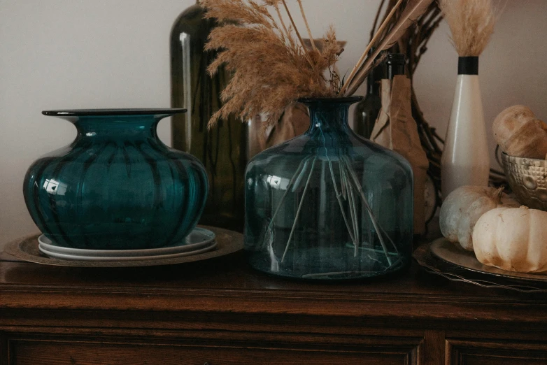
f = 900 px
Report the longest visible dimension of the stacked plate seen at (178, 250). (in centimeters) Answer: About 23 centimetres.
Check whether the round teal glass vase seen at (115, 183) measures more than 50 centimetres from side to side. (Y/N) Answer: N
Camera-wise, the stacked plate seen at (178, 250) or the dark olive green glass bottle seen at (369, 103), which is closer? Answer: It's the stacked plate.
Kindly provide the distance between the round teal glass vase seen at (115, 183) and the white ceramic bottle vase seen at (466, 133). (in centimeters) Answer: roughly 54 centimetres
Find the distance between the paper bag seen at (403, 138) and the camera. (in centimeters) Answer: Somewhere near 137 centimetres.
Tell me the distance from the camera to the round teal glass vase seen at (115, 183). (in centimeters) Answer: Roughly 119 centimetres from the viewpoint.
